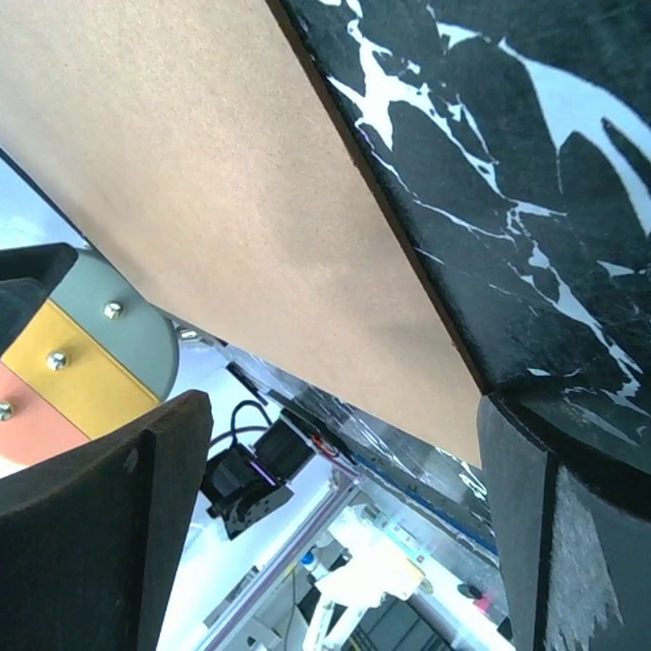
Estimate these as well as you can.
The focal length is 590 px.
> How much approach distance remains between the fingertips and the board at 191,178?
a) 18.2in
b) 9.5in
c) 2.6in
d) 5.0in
c) 2.6in
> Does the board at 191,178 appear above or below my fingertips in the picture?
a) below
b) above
b) above
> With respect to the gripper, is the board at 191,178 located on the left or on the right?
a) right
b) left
b) left
